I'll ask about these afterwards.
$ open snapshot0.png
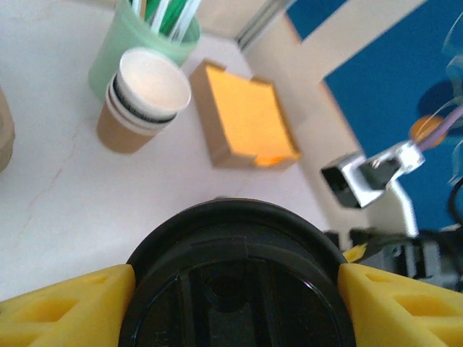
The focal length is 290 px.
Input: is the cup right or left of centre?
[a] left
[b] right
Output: a
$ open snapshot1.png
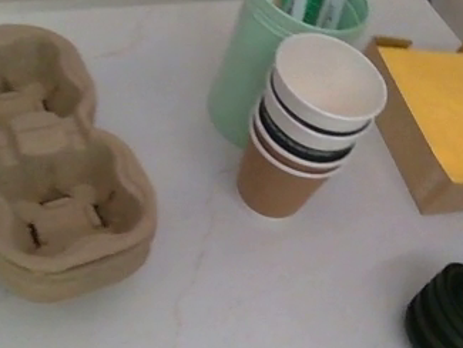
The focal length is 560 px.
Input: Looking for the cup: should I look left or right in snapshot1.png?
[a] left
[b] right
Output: b
